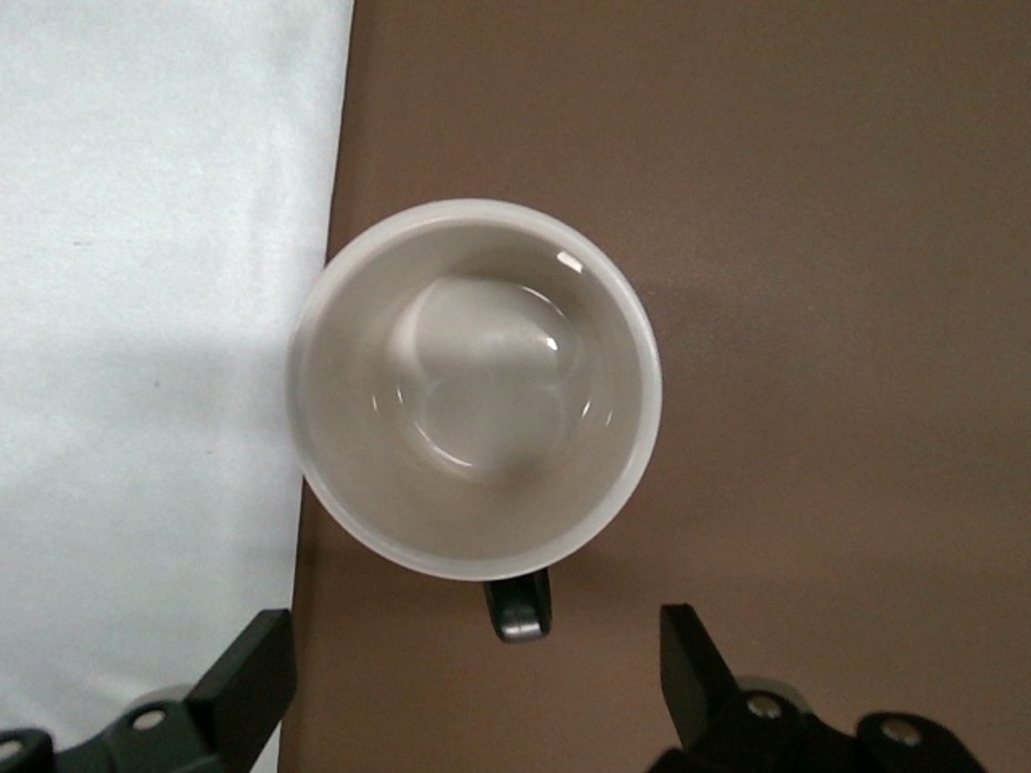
Q: Is the width of the cup seen at (474, 385) above 3 inches? Reply YES or NO.
A: YES.
Q: What's the z-distance of the cup seen at (474, 385) from the camera in inches? Roughly is fine. Number only.
A: 9
